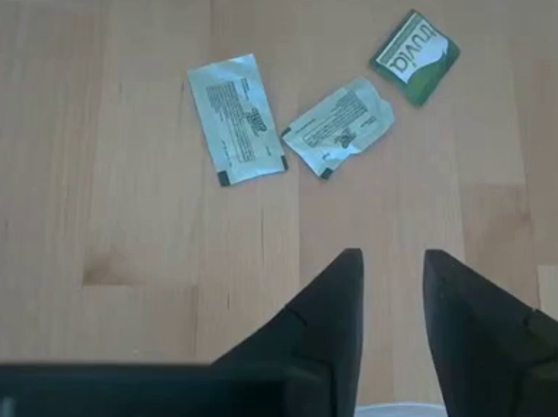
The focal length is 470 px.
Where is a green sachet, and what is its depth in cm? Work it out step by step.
Position in the image: (415, 58)
Opposite edges: (390, 37), (440, 79)
Size in the image = sqrt((440 - 390)^2 + (79 - 37)^2) = 65 px
True size: about 3.8 cm
Depth = focal length * true size / size in the image = 470 * 3.8 / 65 = 27.5 cm
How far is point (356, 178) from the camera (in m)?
0.248
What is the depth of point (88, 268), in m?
0.199
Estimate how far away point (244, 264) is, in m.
0.221
